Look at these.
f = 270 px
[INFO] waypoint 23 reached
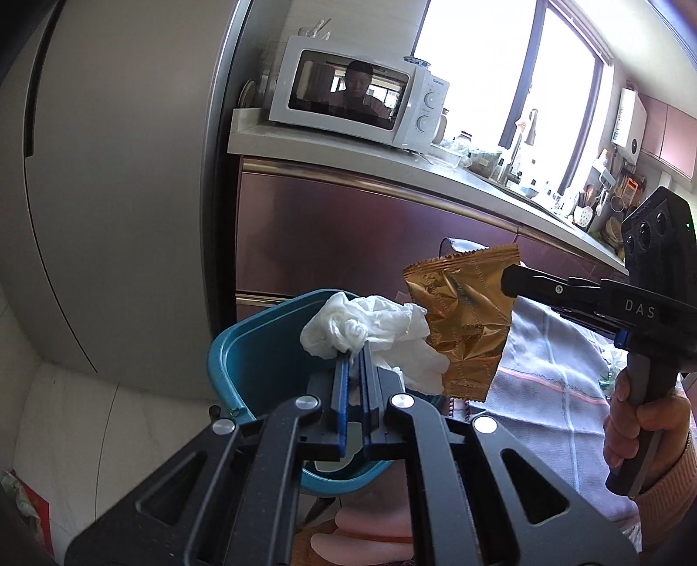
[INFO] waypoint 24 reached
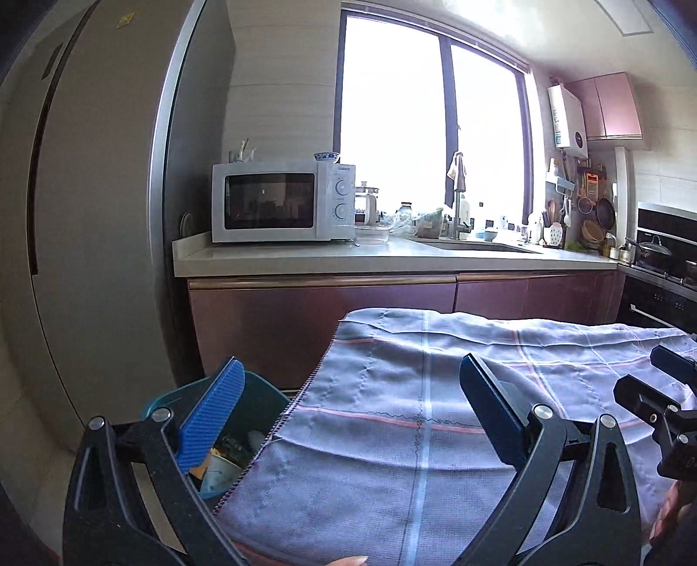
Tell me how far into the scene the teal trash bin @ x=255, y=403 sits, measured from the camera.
around 14.6 inches
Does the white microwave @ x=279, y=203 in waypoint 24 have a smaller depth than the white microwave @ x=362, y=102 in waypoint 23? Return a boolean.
false
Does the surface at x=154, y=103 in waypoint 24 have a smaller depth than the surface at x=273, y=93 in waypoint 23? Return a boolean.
true
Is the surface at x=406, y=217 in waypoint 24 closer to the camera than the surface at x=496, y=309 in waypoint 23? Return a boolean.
false
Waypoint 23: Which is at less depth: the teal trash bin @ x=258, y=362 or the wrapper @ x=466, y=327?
the wrapper
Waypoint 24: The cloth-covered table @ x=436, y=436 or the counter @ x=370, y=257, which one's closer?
the cloth-covered table
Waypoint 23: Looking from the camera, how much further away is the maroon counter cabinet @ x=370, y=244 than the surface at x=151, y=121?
around 12.9 inches
